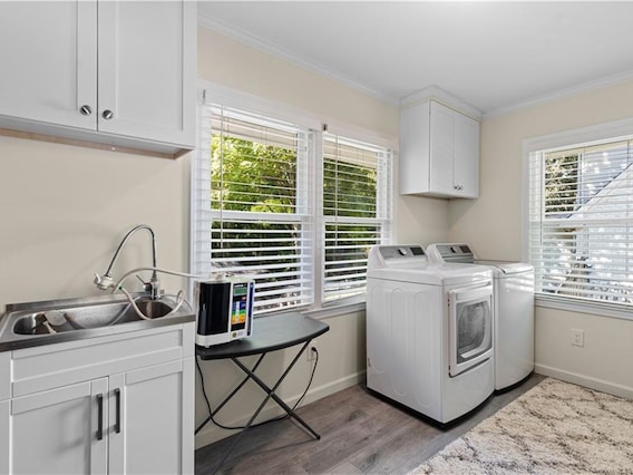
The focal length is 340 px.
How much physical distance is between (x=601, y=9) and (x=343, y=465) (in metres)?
2.90

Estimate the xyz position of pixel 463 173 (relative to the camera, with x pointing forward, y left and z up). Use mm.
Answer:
(3252, -1415, 618)

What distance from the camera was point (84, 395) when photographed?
3.98 ft

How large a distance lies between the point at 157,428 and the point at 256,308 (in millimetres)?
1002

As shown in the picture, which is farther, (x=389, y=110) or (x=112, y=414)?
(x=389, y=110)

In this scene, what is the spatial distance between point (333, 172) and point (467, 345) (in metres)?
1.60

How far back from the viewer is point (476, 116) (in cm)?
339

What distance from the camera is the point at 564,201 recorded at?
2965 mm

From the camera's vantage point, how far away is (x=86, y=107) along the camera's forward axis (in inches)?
55.1

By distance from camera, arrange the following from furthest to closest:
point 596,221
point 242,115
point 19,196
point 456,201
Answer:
point 456,201 → point 596,221 → point 242,115 → point 19,196

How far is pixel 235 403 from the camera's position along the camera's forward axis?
2160 millimetres

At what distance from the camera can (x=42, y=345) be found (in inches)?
45.1

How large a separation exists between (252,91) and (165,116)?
2.64 feet

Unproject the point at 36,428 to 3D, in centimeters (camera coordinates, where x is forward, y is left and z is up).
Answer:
(115, 93, -63)

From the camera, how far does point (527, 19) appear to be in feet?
6.44

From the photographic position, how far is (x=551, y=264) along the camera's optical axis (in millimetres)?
3038

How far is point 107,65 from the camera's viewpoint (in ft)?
4.72

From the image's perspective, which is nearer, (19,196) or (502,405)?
(19,196)

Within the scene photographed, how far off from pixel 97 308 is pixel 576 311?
11.5 feet

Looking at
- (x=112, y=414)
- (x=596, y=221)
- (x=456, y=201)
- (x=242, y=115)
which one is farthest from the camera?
(x=456, y=201)

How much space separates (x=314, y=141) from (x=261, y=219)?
75 centimetres

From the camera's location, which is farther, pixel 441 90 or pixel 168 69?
pixel 441 90

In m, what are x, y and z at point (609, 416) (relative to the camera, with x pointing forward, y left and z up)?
(2.33, -2.04, -1.25)
